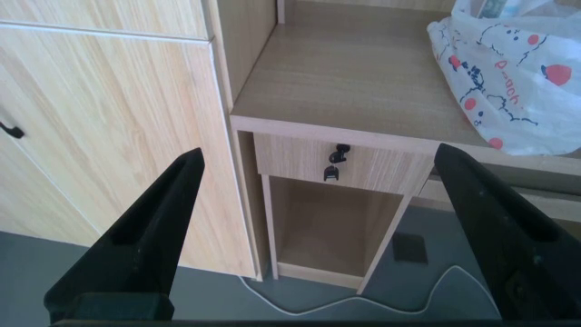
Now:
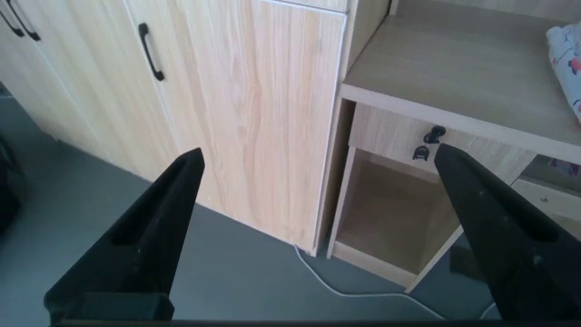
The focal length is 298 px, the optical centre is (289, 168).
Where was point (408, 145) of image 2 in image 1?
[318, 167]
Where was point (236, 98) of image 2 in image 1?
[120, 144]
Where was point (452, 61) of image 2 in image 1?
[345, 68]
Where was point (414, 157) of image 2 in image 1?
[325, 178]
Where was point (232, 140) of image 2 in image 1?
[133, 187]
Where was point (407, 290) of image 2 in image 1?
[358, 291]
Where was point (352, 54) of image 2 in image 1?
[235, 80]
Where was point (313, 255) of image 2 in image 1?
[260, 280]
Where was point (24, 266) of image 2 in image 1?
out of view
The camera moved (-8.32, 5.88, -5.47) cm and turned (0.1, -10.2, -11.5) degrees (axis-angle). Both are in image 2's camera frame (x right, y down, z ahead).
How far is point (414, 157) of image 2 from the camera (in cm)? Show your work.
Same point in image 1: (325, 178)
Lens distortion: small
Corrected for the turn = (325, 178) rotated by (-0.1, 10.2, 11.5) degrees = (377, 192)
Disparity in x = 377 − 414 = -37 px
Pixels from centre = 377 − 289 = 88 px
Depth = (focal length × move right − pixels from centre × move ahead) ÷ disparity = (298 × (-8.32) − 88 × (-5.47)) ÷ (-37) = (-2479.36 − (-481.36)) ÷ (-37) = -1998 ÷ (-37) = 54.0 cm
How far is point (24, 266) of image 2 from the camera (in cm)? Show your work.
Same point in image 1: out of view, so can't triangulate
Depth by eye ≈ 110.1 cm
